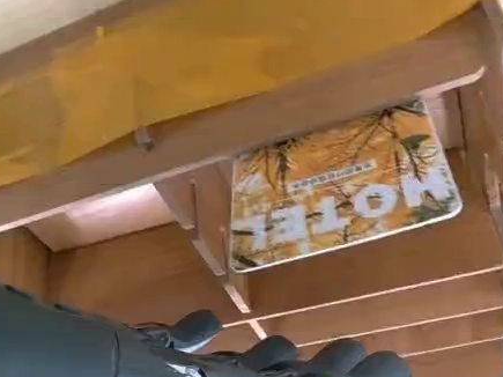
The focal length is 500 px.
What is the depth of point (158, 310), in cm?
21.7
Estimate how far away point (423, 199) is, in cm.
11.2
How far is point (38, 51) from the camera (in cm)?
18.1
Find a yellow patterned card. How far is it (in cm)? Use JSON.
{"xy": [349, 184], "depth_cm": 12.3}
